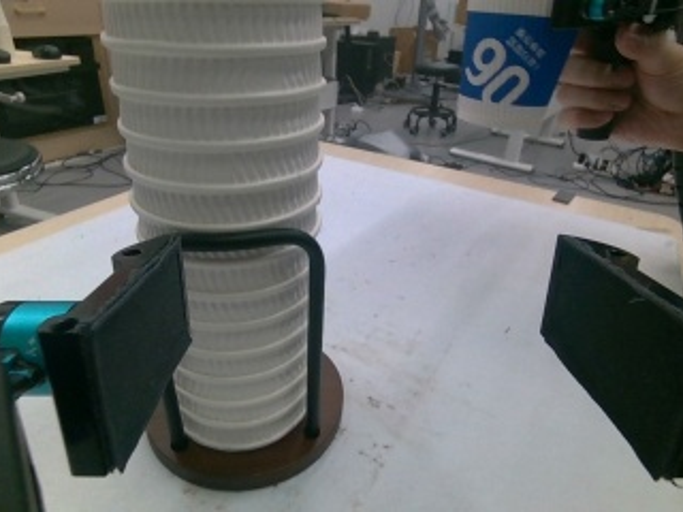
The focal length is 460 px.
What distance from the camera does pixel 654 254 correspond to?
452mm

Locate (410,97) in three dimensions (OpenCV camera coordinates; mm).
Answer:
(569, -1316, 3852)

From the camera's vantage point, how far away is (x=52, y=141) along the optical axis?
241.6cm

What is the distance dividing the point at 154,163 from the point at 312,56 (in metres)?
0.07

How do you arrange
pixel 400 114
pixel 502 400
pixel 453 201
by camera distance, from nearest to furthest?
1. pixel 502 400
2. pixel 453 201
3. pixel 400 114

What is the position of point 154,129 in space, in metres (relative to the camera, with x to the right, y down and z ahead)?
(-0.062, -0.042, 0.150)

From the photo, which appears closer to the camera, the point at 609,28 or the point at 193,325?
the point at 193,325

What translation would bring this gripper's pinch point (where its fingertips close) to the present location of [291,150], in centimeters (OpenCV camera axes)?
(-2.3, -4.5, 5.0)

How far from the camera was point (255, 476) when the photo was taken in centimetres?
21.1

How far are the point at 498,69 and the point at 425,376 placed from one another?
197 mm

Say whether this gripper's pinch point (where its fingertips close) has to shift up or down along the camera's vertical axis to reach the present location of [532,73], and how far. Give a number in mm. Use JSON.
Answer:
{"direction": "up", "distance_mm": 120}

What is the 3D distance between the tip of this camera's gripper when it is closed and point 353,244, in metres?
0.33

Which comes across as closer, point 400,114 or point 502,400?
point 502,400

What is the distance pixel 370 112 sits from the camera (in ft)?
11.56

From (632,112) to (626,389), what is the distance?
0.35m

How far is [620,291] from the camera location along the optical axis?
8.0 cm

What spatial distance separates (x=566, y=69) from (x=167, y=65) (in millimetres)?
305

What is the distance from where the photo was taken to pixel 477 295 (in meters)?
0.37

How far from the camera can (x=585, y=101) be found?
0.35 meters

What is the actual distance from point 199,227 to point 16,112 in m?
2.71

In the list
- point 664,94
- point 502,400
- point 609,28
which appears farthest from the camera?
point 664,94

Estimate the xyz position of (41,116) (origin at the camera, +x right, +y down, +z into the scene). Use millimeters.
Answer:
(-1570, -731, 2349)

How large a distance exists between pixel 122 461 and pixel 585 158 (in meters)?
3.01

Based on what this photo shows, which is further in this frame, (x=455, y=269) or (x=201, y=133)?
(x=455, y=269)

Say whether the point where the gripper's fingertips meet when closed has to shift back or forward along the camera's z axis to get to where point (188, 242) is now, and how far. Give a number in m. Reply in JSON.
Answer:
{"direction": "forward", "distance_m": 0.046}

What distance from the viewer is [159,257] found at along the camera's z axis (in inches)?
3.49

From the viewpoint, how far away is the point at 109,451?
0.07 metres
